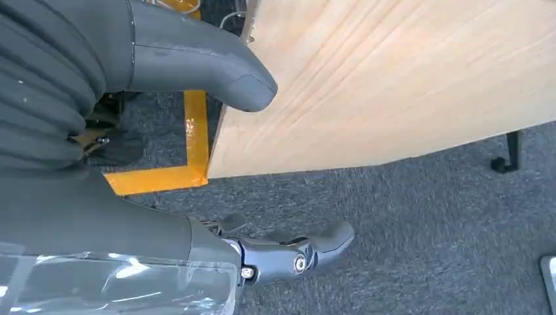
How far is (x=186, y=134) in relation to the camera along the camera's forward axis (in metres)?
0.81

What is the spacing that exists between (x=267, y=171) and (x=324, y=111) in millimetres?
479

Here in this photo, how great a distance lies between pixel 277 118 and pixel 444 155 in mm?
903

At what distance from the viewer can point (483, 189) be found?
1.02 meters

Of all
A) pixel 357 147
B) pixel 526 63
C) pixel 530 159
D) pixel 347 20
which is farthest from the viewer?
pixel 530 159

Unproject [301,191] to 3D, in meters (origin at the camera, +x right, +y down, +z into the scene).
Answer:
(0.070, 0.096, 0.863)

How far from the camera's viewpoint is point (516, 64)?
25.3 cm

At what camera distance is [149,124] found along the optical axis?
0.79m

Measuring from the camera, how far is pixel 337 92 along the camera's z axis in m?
0.27

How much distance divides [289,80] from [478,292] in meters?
1.11

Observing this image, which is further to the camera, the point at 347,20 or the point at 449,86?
the point at 449,86

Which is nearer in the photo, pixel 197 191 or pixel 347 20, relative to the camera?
pixel 347 20

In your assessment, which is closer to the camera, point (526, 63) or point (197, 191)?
point (526, 63)

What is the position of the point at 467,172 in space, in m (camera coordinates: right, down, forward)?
(0.686, 0.046, 1.021)

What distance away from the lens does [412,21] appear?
171 mm

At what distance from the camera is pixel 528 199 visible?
42.13 inches

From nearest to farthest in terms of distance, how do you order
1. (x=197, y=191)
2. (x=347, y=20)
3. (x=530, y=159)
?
(x=347, y=20) → (x=197, y=191) → (x=530, y=159)

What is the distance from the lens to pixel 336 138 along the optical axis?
48.2 centimetres

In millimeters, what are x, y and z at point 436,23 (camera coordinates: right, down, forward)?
(100, -85, 176)

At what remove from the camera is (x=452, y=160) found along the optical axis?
1.01 meters

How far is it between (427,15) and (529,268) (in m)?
1.28

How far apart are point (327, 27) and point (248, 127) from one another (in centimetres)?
20.9

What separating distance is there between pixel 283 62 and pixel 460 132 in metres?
0.47
